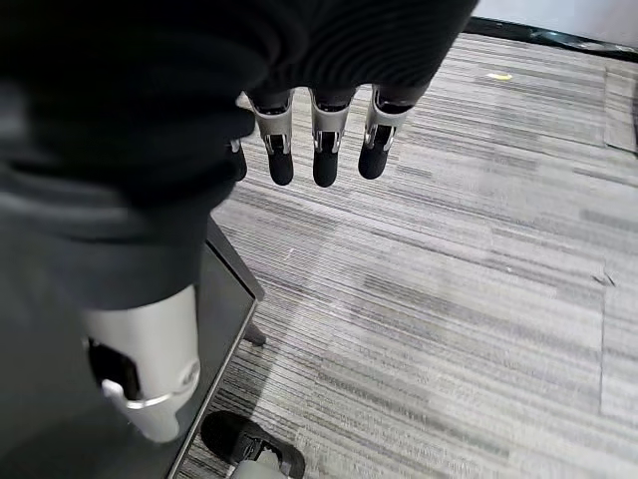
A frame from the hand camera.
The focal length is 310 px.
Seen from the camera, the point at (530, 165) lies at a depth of 74 centimetres.
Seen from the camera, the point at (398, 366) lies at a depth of 58 centimetres.
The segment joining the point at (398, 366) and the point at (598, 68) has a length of 100 centimetres.
